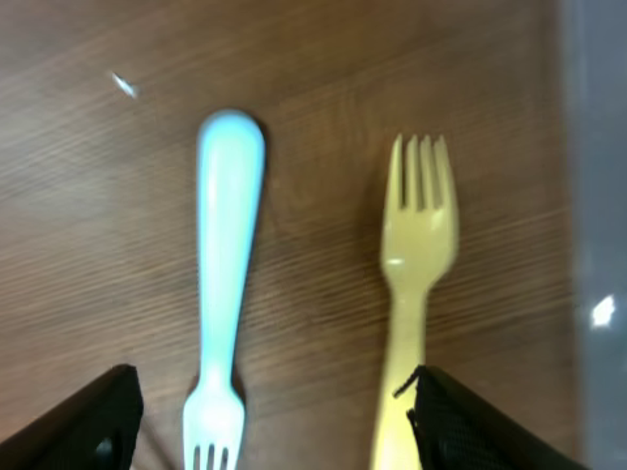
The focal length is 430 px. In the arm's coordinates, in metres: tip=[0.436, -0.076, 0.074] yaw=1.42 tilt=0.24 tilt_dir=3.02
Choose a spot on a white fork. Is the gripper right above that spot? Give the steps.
White fork: at (231, 142)
Where the gripper would land: (280, 272)
Gap right in the picture ≈ -0.018 m
Gap up in the picture ≈ 0.054 m
Picture right, in the arm's axes = (cos(yaw), sin(yaw)) = (cos(1.42), sin(1.42)) = (0.150, 0.989)
Picture up, in the arm's axes = (-sin(yaw), cos(yaw)) = (-0.989, 0.150)
Move = gap right × picture right + gap up × picture up = -0.018 × (0.150, 0.989) + 0.054 × (-0.989, 0.150) = (-0.056, -0.010) m
New position = tip + move = (0.436, -0.076) + (-0.056, -0.010) = (0.380, -0.086) m
Distance to move = √((-0.056)² + (-0.010)²) = 0.057 m
Lined up (within 0.02 m)? 0.057 ≥ 0.02, so no
